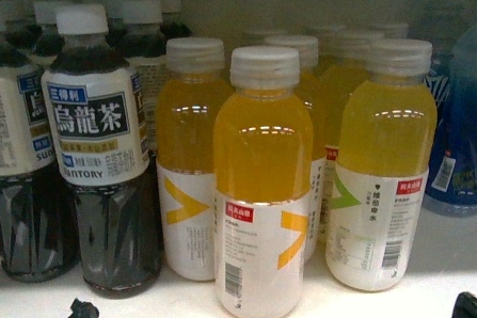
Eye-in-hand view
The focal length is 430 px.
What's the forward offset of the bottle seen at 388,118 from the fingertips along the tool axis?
19.6 cm
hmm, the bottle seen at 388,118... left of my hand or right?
right
